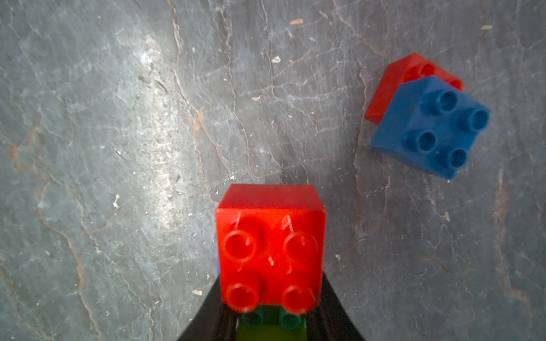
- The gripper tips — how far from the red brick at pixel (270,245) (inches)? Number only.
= 1.9
